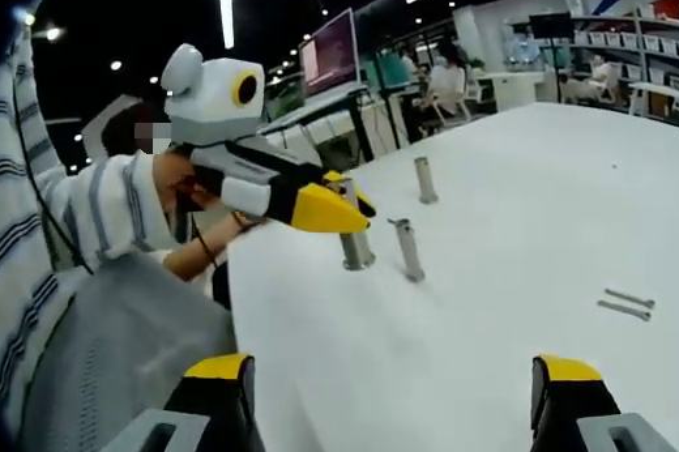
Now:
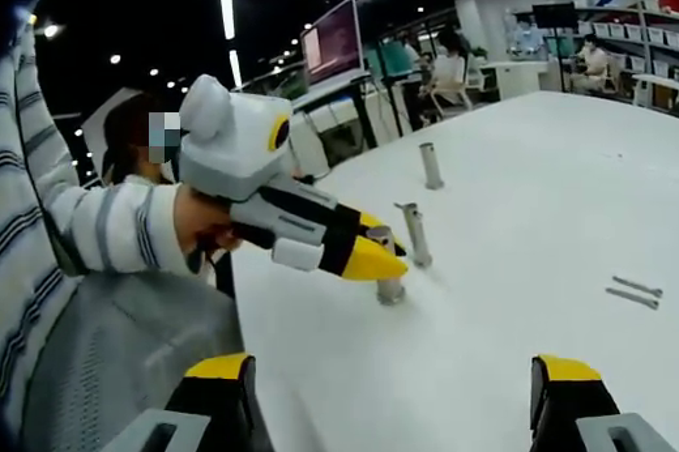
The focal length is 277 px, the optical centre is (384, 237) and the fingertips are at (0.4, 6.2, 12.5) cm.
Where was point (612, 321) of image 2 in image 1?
[604, 333]
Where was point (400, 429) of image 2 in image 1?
[394, 433]
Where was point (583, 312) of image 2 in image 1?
[575, 324]
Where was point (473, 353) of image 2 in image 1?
[466, 362]
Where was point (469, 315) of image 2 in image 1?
[462, 326]
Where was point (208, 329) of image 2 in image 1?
[203, 338]
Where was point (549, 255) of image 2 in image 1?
[541, 268]
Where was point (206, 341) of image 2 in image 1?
[202, 349]
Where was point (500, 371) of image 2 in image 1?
[494, 379]
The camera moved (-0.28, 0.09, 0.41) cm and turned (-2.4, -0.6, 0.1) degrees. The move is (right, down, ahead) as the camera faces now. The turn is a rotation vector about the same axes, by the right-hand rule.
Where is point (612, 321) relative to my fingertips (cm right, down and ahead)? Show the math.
In image 1: (604, 333)
Lens distortion: too large to triangulate
Estimated depth ≈ 14.5 cm
Right of the camera ≈ 16.7 cm
Down from the camera ≈ 6.2 cm
From the fingertips = (right, down, depth) - fingertips = (16.7, 6.2, 14.5) - (0.4, 6.2, 12.5) = (16.3, 0.0, 2.0) cm
Between the fingers? no
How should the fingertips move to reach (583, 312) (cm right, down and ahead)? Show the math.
In image 1: (575, 324)
Lens distortion: too large to triangulate
Estimated depth ≈ 16.3 cm
Right of the camera ≈ 14.9 cm
Down from the camera ≈ 5.6 cm
From the fingertips = (right, down, depth) - fingertips = (14.9, 5.6, 16.3) - (0.4, 6.2, 12.5) = (14.5, -0.6, 3.8) cm
Between the fingers? no
